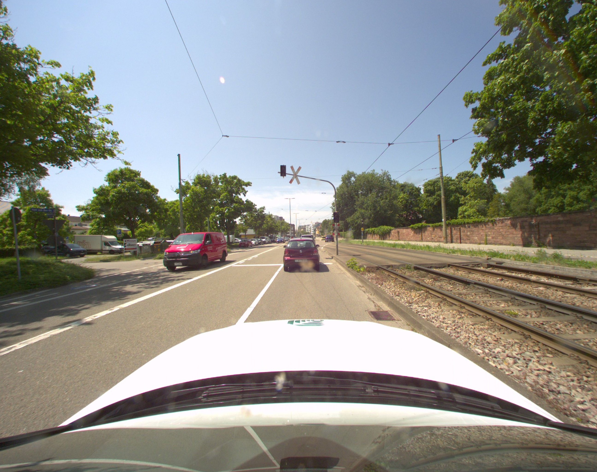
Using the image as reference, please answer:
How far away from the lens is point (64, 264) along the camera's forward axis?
11515 millimetres

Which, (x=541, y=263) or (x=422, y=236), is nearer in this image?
(x=541, y=263)

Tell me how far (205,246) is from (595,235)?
65.2 ft

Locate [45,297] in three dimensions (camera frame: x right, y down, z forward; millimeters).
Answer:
(-7886, 1890, 6852)

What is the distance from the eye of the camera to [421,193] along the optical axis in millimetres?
79665

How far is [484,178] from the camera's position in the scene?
1582cm

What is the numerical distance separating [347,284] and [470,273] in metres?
5.08

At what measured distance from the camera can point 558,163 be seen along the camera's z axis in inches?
429

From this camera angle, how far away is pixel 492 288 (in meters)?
5.68

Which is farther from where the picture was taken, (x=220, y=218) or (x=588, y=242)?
(x=220, y=218)

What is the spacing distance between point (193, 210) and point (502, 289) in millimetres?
25913

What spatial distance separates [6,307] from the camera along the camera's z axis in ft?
19.0

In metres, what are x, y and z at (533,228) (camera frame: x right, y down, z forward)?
(14.54, -0.35, 14.09)

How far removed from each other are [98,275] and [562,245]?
2540 centimetres

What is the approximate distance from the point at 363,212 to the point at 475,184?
44.3 m

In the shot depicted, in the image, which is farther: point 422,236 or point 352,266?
point 422,236

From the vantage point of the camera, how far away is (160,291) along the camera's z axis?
651cm

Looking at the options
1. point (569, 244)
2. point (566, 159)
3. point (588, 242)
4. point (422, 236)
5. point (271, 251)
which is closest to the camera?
point (566, 159)

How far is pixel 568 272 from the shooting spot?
723cm

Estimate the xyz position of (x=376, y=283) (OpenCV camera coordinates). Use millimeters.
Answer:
(2282, 1473, 6879)

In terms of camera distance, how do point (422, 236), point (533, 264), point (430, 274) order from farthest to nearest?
point (422, 236), point (533, 264), point (430, 274)

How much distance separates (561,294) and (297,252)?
7424 millimetres

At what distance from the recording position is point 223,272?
9906 mm
